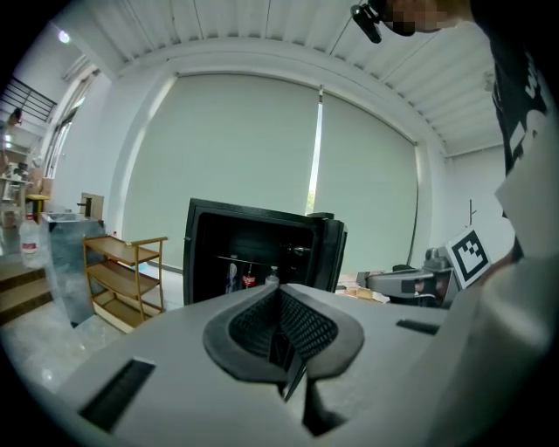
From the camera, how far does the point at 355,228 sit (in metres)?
1.29

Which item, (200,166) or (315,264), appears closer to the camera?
(315,264)

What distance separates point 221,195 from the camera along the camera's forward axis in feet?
3.52

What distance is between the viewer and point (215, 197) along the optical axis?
3.489 feet

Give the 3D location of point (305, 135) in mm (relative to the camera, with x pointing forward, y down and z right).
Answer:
(1183, -876, 261)

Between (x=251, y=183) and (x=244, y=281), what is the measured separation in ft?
2.72

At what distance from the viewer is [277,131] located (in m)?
1.14

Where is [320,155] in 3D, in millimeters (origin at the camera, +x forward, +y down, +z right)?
(1193, -657, 410)

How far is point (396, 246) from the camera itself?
1.44 m

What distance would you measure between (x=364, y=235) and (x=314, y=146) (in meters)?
1.10

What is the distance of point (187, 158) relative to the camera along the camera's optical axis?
1.00 metres

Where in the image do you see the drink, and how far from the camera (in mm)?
(250,278), 558 mm

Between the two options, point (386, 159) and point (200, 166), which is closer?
point (200, 166)

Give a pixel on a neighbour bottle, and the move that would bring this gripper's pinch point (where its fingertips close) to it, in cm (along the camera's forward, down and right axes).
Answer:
[231,274], offset (46.2, 19.2, -23.0)

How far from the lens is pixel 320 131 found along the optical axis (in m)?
1.19

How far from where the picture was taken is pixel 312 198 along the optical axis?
1.21m

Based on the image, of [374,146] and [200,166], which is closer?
[200,166]

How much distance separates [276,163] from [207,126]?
78.8 centimetres

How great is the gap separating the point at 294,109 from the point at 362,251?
1.72 meters
